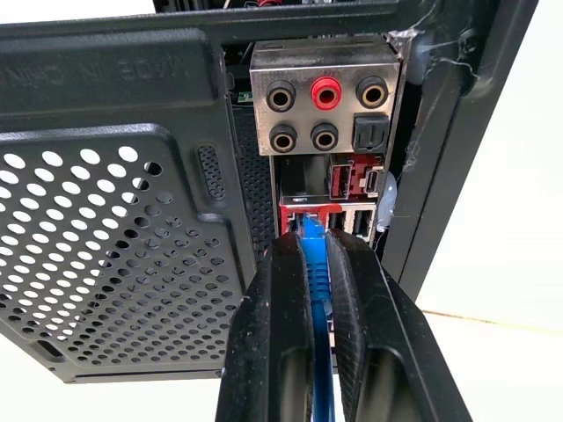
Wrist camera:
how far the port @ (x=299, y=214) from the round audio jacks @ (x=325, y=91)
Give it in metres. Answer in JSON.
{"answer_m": 0.045}
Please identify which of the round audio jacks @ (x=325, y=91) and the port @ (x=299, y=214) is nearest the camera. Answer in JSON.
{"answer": "round audio jacks"}
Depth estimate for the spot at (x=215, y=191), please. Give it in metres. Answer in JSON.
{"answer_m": 0.109}
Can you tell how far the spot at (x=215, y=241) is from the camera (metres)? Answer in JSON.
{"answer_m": 0.120}
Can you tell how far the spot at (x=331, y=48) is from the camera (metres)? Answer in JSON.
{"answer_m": 0.091}
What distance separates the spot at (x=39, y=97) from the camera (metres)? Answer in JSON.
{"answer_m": 0.083}
